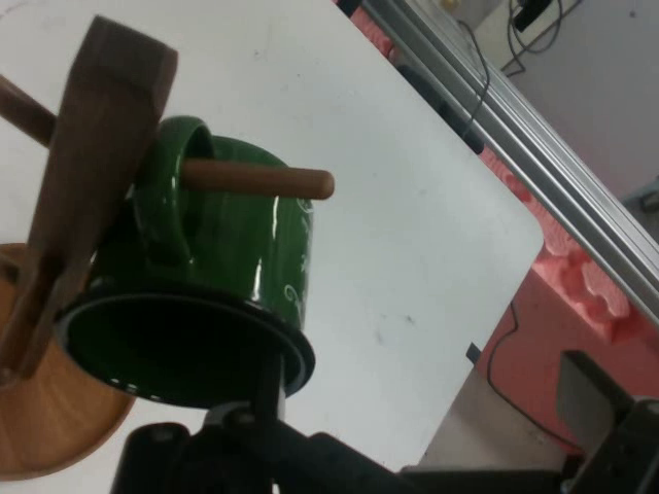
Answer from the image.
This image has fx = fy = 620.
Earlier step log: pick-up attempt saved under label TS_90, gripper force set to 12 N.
Q1. How far is the green mug located at column 221, row 279 to the spot at pixel column 461, row 213? A rough figure will do. Use a full sentence.
A1. The Euclidean distance from the green mug located at column 221, row 279 to the spot at pixel column 461, row 213 measures 49cm.

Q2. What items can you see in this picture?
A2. Mug, wooden rack, table, cables, black gripper

Q3. i need the depth for the round wooden peg located at column 258, row 180
A rough figure will do. Use a full sentence.
A3. Looking through the camera, the round wooden peg located at column 258, row 180 is about 18cm away.

Q4. Need the farther of the green mug located at column 221, row 279 and the spot at pixel column 571, row 343 from the camera. Use a full sentence.
A4. Of the green mug located at column 221, row 279 and the spot at pixel column 571, row 343, the more remote from the camera is the spot at pixel column 571, row 343.

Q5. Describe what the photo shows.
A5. A green mug hangs by its handle on a wooden peg, with a black gripper reaching in at the bottom of the view.

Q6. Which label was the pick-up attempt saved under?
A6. TS_90

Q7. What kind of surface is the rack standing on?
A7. It is standing on a white tabletop with rounded corners.

Q8. At what distance from the camera does the spot at pixel column 461, row 213 appear? A rough figure will do. Use a full sentence.
A8. The spot at pixel column 461, row 213 sits 65cm from the camera.

